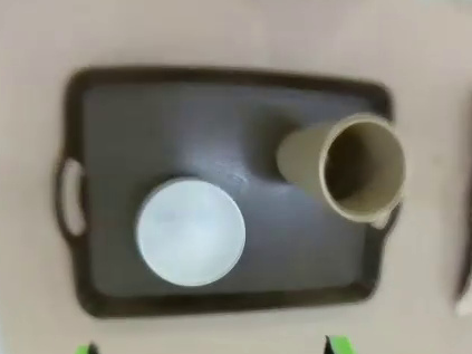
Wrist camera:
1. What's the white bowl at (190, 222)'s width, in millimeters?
About 116 mm across.
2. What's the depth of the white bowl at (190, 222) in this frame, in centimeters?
43.1 cm.
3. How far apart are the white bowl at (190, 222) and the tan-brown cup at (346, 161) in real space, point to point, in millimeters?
Close to 183 mm.
